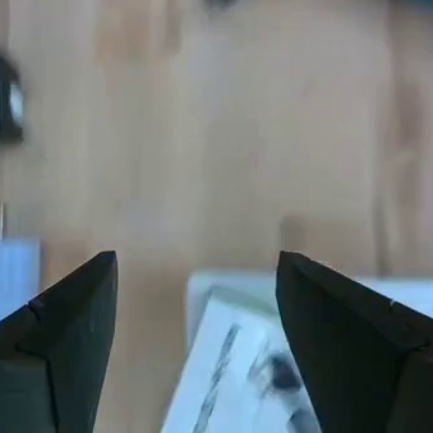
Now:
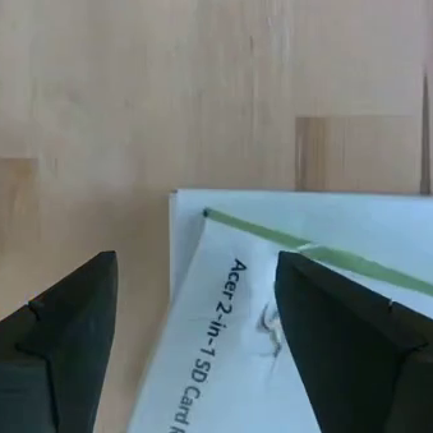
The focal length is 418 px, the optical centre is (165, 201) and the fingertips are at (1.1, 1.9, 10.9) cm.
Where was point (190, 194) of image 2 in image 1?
[200, 275]
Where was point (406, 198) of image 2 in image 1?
[367, 279]
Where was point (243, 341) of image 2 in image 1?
[238, 386]
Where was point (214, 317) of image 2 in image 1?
[215, 369]
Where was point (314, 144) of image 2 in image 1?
[294, 239]
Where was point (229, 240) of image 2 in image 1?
[228, 309]
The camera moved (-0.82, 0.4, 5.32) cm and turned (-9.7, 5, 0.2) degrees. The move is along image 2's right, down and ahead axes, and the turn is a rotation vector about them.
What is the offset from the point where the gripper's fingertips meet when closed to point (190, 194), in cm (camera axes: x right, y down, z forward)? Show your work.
Same point in image 1: (200, 275)
Lens distortion: small
Without the rotation = (200, 275) rotated by (9.7, -5, -0.2) degrees = (163, 203)
Parallax in x = 163 − 190 = -27 px
Pixels from centre = 163 − 165 = -2 px
Depth = (focal length × move right − pixels from centre × move ahead) ÷ parallax = (418 × (-0.82) − (-2) × 5.32) ÷ (-27) = (-342.76 − (-10.64)) ÷ (-27) = -332.12 ÷ (-27) = 12.3 cm
Right of the camera = (x − centre x) × depth ÷ focal length = (190 − 165) × 12.3 ÷ 418 = 0.7 cm
Down from the camera = (y − centre y) × depth ÷ focal length = (194 − 201) × 12.3 ÷ 418 = -0.2 cm
Offset = (right, down, depth) − fingertips = (0.7, -0.2, 12.3) − (1.1, 1.9, 10.9) = (-0.4, -2.1, 1.4) cm
If I closed now, would that point be between the fingertips? no
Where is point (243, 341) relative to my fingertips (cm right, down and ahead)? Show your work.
Same point in image 1: (238, 386)
Lens distortion: small
Without the rotation = (238, 386) rotated by (9.7, -5, -0.2) degrees = (198, 305)
Parallax in x = 198 − 243 = -45 px
Pixels from centre = 198 − 165 = 33 px
Depth = (focal length × move right − pixels from centre × move ahead) ÷ parallax = (418 × (-0.82) − 33 × 5.32) ÷ (-45) = (-342.76 − 175.56) ÷ (-45) = -518.32 ÷ (-45) = 11.5 cm
Right of the camera = (x − centre x) × depth ÷ focal length = (243 − 165) × 11.5 ÷ 418 = 2.1 cm
Down from the camera = (y − centre y) × depth ÷ focal length = (341 − 201) × 11.5 ÷ 418 = 3.9 cm
Offset = (right, down, depth) − fingertips = (2.1, 3.9, 11.5) − (1.1, 1.9, 10.9) = (1.0, 2.0, 0.6) cm
If I closed now, would that point be between the fingertips? no
